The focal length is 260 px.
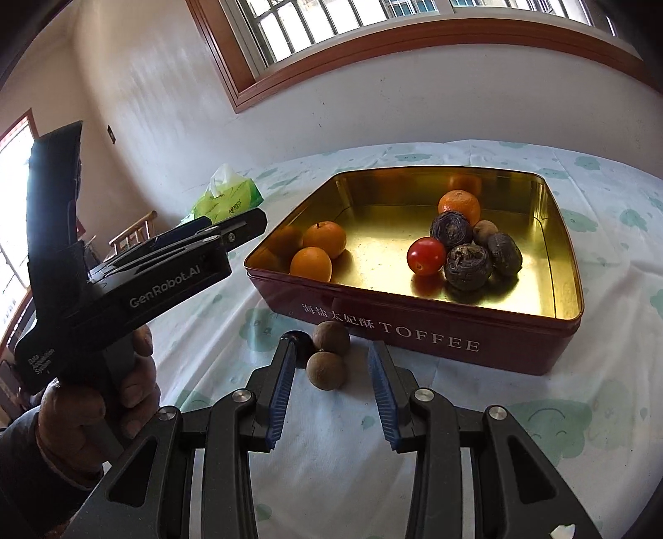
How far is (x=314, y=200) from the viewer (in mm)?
265

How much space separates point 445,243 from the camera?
7.45 inches

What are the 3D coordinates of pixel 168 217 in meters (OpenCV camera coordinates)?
(-1.388, -0.551, 1.824)

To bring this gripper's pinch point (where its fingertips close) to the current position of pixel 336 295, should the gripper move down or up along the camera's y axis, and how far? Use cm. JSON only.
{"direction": "up", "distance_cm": 2.9}

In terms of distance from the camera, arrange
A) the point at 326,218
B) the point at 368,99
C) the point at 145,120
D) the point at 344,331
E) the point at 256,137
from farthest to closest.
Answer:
the point at 145,120
the point at 256,137
the point at 368,99
the point at 326,218
the point at 344,331

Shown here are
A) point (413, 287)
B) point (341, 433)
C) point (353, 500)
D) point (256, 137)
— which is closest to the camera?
point (353, 500)

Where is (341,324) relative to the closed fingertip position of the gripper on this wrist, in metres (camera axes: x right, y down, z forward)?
(0.006, -0.008, 0.041)

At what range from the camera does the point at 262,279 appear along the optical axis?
7.44 inches

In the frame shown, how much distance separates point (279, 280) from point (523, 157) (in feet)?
1.396

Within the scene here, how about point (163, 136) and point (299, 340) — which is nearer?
point (299, 340)

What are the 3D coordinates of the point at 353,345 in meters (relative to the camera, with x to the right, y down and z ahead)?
(0.015, 0.043, 0.169)

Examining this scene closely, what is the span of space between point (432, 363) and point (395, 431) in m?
0.084

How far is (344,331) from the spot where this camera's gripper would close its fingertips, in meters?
0.035

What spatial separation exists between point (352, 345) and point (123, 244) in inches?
54.34

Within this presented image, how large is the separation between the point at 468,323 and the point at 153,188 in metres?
2.278

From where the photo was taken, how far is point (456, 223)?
0.615 ft

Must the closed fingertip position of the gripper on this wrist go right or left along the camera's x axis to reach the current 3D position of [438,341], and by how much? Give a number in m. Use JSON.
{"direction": "right", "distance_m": 0.059}

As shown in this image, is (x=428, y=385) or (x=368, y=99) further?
(x=368, y=99)

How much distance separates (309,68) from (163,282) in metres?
0.730

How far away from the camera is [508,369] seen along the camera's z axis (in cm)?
11.4

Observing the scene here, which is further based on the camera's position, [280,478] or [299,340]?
[299,340]

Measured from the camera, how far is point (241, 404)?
72 mm

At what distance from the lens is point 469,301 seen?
0.163 meters

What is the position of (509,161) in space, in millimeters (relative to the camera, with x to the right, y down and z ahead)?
(281, -189, 295)

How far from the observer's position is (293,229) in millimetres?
245

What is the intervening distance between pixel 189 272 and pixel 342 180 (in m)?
0.240

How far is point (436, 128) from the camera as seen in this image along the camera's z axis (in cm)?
50.0
